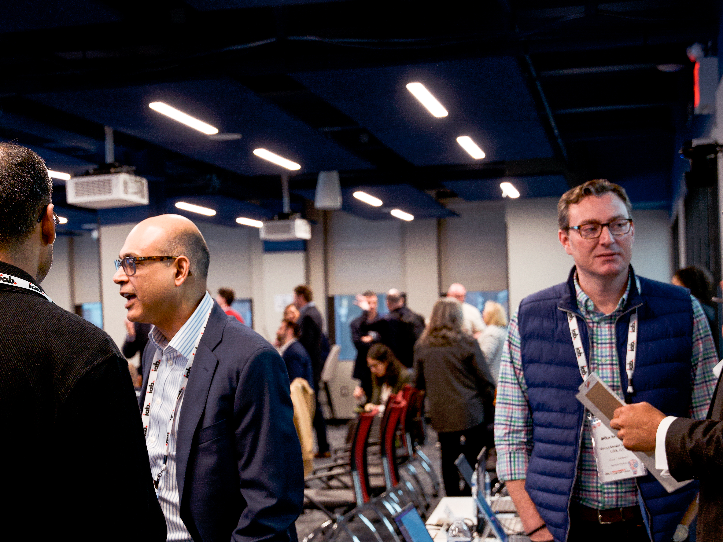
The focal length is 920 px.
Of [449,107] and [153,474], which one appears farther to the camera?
[449,107]

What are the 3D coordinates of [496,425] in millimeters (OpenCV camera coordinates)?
(384, 443, 2638)

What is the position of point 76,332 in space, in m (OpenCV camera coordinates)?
(-0.41, 0.09, 1.30)

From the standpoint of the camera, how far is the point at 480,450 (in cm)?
723

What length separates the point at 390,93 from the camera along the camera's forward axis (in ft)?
25.3

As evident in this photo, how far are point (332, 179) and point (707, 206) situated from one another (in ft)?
16.4

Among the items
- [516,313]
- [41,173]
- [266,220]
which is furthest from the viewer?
[266,220]

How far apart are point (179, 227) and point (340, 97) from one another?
18.8ft

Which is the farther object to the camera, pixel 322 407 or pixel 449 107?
pixel 322 407

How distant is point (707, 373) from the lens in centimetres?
247

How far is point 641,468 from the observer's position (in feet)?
7.45

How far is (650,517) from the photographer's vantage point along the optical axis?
2278 mm

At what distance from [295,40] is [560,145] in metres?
5.22

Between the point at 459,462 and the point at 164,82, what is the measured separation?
14.2ft

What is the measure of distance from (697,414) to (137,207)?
1040 centimetres

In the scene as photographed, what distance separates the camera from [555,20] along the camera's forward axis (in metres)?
6.67

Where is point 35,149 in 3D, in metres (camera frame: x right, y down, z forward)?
(-3.93, -1.46, 10.95)

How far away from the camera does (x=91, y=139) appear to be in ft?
34.8

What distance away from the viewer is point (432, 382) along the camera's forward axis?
6978 mm

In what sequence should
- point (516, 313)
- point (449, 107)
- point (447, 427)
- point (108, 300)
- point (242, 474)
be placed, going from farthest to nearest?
point (108, 300), point (449, 107), point (447, 427), point (516, 313), point (242, 474)

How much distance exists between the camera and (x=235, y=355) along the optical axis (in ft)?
6.83

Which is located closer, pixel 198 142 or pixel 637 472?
pixel 637 472

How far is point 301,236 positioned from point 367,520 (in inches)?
270
